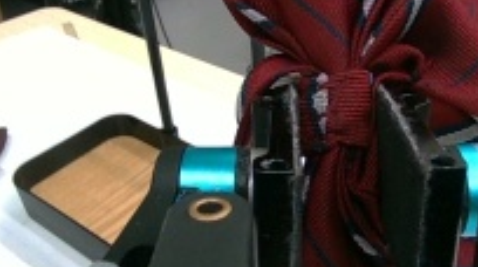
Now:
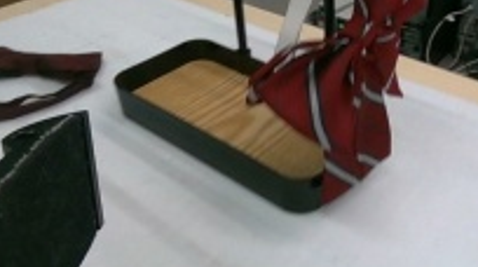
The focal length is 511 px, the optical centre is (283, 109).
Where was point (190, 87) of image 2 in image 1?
[108, 175]
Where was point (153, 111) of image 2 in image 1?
[58, 215]
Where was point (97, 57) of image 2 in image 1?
[1, 134]
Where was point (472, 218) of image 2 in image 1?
out of view
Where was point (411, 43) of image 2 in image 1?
hidden
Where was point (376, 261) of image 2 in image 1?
out of view
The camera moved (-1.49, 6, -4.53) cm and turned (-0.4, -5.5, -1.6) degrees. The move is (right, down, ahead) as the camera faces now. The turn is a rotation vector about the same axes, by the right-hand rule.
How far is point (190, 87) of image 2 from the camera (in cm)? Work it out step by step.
In image 1: (108, 175)
Lens distortion: small
Corrected for the turn = (108, 175) rotated by (0.4, 5.5, 1.6) degrees = (160, 166)
Parallax in y = 166 - 87 = 79 px
Pixels from centre = 166 - 109 = 57 px
Depth = (focal length * move down - pixels from centre * move ahead) / parallax = (511 * 6 - 57 * (-4.53)) / 79 = (3066 - (-258.21)) / 79 = 3324.21 / 79 = 42.1 cm
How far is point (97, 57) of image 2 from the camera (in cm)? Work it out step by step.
In image 1: (1, 134)
Lens distortion: small
Corrected for the turn = (1, 134) rotated by (0.4, 5.5, 1.6) degrees = (62, 123)
Parallax in y = 123 - 57 = 66 px
Pixels from centre = 123 - 109 = 14 px
Depth = (focal length * move down - pixels from centre * move ahead) / parallax = (511 * 6 - 14 * (-4.53)) / 66 = (3066 - (-63.42)) / 66 = 3129.42 / 66 = 47.4 cm
